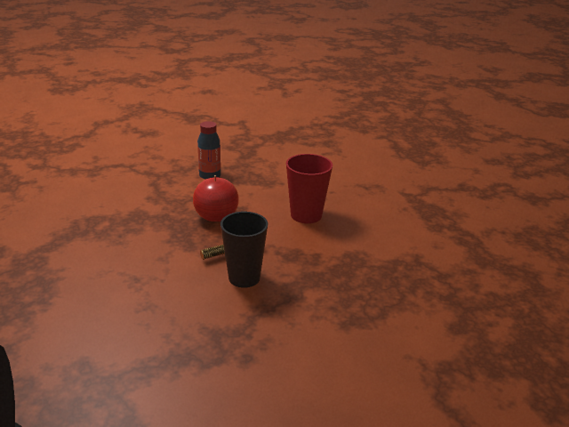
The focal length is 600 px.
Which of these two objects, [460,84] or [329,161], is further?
[460,84]

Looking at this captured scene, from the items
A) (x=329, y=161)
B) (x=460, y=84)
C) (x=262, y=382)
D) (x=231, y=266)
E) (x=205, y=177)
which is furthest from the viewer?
(x=460, y=84)

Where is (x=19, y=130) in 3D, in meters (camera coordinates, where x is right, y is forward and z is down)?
(-0.584, 1.321, -0.183)

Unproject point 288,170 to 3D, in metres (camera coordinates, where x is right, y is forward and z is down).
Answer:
(0.007, 0.988, -0.071)

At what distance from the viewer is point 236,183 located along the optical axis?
114.4 centimetres

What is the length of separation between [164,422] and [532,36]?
201.1cm

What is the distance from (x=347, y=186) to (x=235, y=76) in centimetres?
67.4

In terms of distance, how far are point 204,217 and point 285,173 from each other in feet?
0.807

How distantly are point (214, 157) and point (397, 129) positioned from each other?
18.98 inches

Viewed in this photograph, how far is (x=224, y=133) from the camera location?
1341mm

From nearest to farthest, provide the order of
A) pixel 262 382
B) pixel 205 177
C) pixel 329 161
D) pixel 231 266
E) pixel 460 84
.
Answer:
pixel 262 382, pixel 231 266, pixel 329 161, pixel 205 177, pixel 460 84

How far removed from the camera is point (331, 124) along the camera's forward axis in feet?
4.623

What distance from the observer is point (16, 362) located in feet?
2.408

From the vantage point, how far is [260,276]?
88.4 centimetres

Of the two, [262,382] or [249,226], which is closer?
[262,382]

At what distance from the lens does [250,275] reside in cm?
86.1

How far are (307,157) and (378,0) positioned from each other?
1.823m

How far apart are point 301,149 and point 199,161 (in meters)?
0.245

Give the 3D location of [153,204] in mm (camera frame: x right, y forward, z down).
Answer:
(-233, 1068, -17)

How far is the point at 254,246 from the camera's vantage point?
32.75 inches

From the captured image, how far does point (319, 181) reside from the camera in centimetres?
97.9

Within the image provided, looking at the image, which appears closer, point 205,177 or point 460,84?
point 205,177

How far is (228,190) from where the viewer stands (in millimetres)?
992
